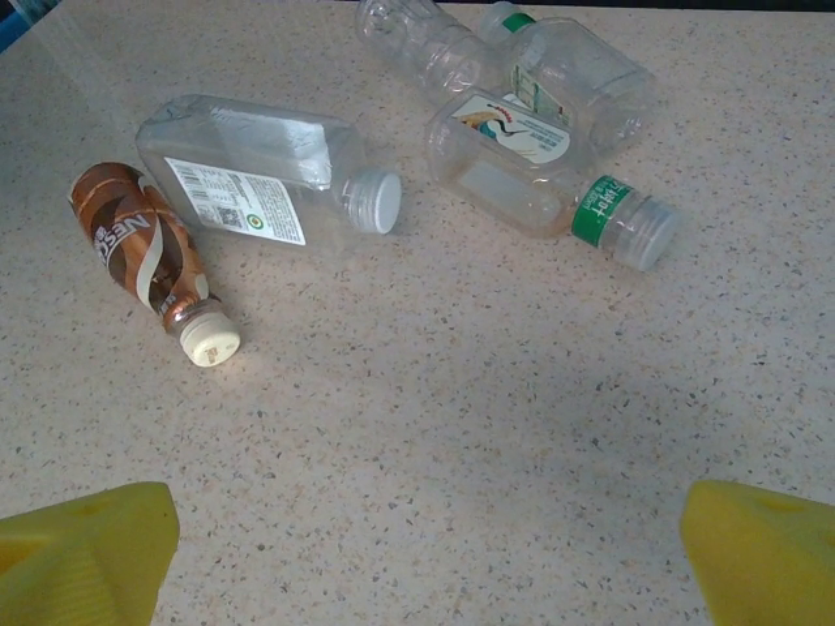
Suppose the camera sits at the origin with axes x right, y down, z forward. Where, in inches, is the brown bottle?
(-6.8, -1.5, 12.3)
